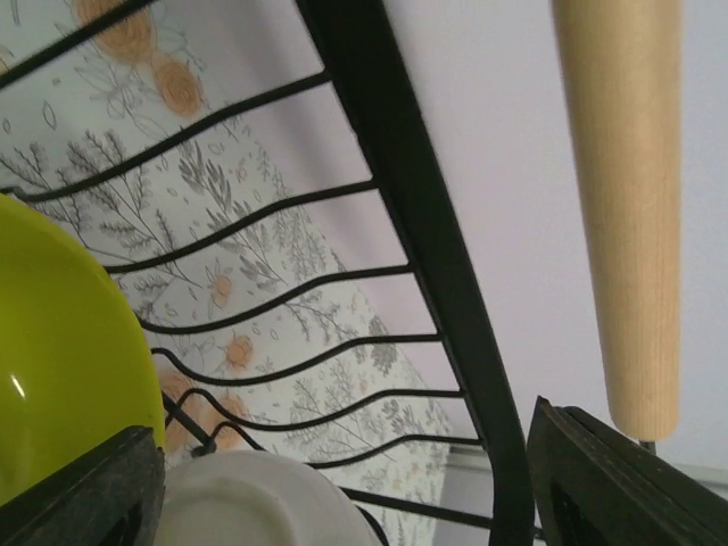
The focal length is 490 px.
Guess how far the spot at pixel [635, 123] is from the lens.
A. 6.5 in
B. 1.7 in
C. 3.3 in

C.

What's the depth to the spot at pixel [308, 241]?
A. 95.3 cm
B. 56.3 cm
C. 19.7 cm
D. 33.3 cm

D.

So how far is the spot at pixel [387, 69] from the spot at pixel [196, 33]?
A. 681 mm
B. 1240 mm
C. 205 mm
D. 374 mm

C.

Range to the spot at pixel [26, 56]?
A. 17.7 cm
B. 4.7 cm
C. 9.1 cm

A.

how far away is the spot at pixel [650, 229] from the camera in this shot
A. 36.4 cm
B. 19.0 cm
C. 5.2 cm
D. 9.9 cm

D.

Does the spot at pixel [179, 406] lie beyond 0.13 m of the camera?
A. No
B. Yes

B.

